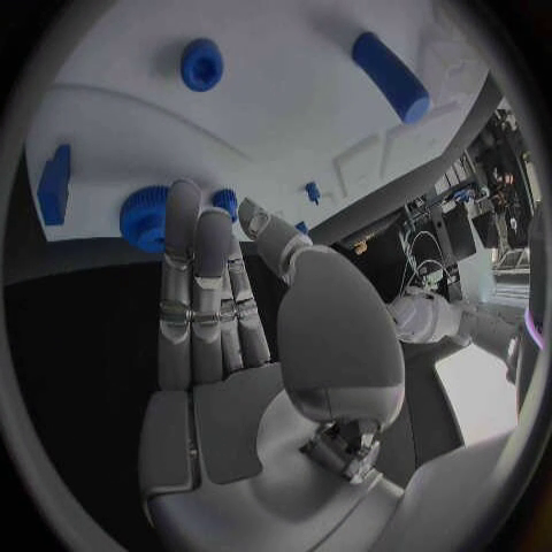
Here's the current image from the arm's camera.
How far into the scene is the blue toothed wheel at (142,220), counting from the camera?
Approx. 8.8 centimeters
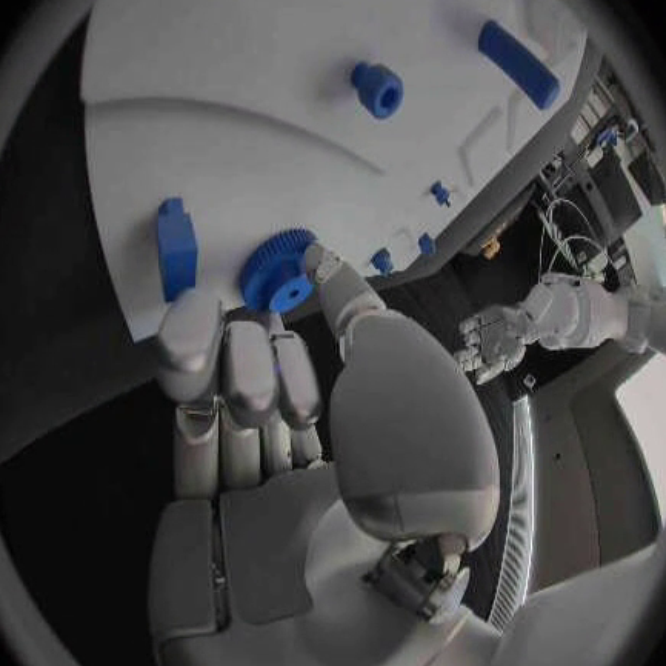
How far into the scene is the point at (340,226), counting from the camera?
Approx. 14.9 centimeters
